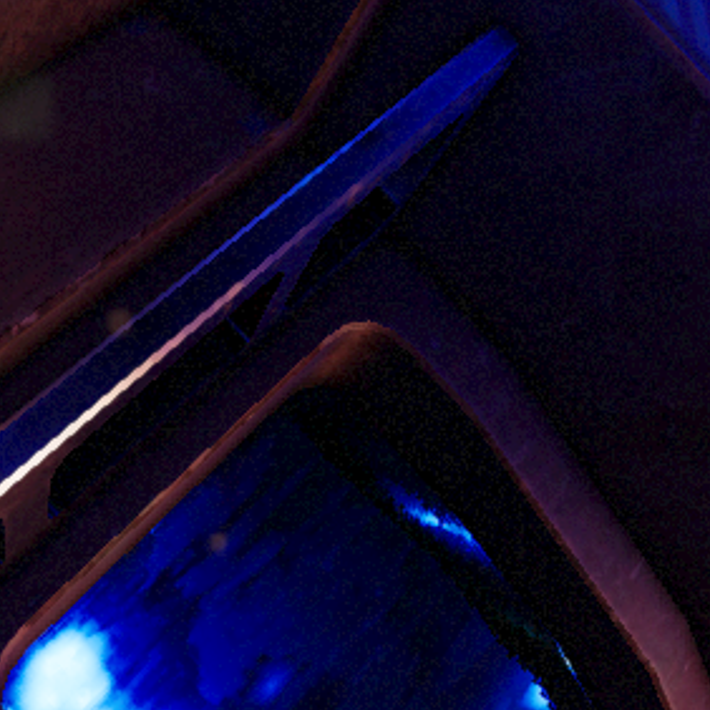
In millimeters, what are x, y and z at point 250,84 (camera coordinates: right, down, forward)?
(-216, -504, 1590)

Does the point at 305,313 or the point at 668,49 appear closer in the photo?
the point at 668,49

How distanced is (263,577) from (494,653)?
23.3 inches

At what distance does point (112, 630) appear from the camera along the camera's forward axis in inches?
56.6

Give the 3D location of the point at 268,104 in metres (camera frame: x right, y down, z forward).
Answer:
(-0.18, -0.46, 1.58)

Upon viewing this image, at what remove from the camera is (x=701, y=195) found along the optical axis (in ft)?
4.88

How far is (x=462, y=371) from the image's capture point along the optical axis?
1.70 meters

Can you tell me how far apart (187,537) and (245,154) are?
2.45 ft

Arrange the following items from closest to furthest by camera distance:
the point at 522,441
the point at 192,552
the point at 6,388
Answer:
the point at 6,388 < the point at 192,552 < the point at 522,441

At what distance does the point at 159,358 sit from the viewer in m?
0.98

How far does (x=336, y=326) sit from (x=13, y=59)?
75 centimetres

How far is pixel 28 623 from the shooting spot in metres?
1.13

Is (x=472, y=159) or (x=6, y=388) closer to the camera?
(x=6, y=388)

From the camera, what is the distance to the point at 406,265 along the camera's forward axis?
1.74 metres

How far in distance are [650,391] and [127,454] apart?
3.30 ft

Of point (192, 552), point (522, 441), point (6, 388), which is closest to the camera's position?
point (6, 388)

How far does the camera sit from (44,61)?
1.44 m

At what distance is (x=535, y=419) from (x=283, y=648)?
27.5 inches

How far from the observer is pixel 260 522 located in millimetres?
1668

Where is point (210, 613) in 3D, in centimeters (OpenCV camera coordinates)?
(-29, 52, 154)

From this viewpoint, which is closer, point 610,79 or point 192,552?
point 610,79

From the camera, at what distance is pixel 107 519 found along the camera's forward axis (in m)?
1.25

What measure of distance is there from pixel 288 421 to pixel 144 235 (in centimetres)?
60
